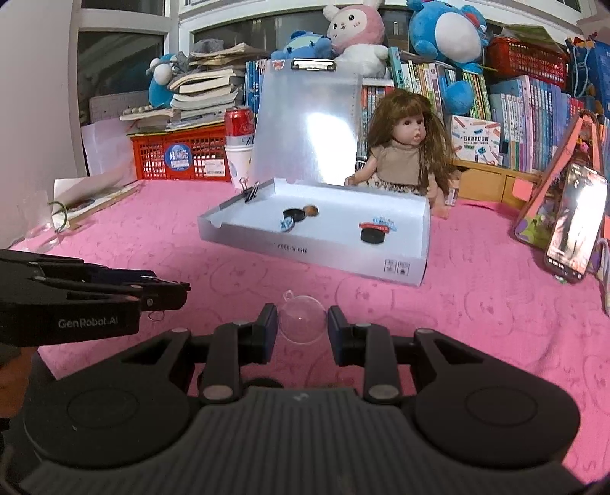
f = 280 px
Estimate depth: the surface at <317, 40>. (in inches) 21.8
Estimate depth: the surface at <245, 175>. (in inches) 24.1
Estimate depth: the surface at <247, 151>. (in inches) 23.1
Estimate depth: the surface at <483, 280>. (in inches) 11.5
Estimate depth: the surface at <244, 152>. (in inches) 23.1
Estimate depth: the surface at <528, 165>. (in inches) 18.9
